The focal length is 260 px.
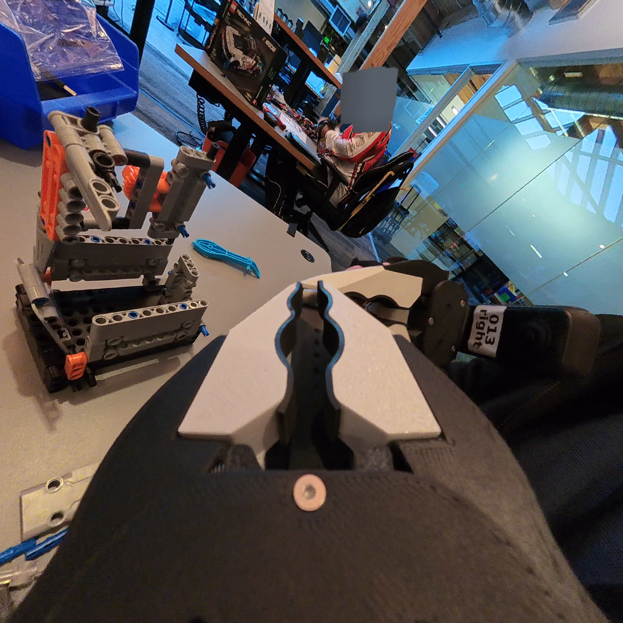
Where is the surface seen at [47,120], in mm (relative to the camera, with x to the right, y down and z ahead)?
(-251, -182, 249)

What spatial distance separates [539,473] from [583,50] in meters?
3.860

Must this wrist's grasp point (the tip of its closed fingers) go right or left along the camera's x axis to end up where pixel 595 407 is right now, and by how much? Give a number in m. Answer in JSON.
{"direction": "right", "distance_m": 0.291}

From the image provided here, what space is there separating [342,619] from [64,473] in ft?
0.641

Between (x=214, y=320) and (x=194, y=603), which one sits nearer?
(x=194, y=603)

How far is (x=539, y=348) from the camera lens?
0.539ft

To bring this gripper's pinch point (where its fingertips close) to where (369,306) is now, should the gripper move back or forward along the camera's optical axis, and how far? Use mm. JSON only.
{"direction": "forward", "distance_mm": 68}

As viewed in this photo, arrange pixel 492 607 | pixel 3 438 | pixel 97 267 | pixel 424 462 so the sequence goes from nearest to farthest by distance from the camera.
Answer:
1. pixel 492 607
2. pixel 424 462
3. pixel 3 438
4. pixel 97 267

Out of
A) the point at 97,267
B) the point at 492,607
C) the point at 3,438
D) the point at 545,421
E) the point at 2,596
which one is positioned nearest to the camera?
the point at 492,607

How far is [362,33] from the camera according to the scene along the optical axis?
4.964m

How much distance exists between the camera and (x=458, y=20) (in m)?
4.662

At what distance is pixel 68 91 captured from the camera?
356 mm

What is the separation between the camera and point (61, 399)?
17.1 centimetres

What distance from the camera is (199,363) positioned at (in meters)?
0.083

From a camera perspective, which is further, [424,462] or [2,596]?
[2,596]

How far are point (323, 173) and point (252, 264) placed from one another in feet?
5.324

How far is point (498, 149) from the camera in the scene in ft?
8.576

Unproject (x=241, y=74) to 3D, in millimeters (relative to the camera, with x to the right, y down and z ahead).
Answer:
(-346, -1165, 1286)

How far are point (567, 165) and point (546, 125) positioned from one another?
0.645 m

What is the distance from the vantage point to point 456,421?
0.066 m

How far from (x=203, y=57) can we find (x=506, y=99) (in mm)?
3433

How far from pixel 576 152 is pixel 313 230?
2.015 m

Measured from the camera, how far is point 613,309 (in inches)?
55.41

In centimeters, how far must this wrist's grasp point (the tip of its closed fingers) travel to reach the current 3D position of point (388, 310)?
9.0

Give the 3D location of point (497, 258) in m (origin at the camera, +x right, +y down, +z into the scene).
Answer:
(1.488, -0.422, 2.094)

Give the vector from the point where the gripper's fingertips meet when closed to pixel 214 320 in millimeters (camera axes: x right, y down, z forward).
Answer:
(-107, 25, 137)

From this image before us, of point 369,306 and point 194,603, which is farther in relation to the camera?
point 369,306
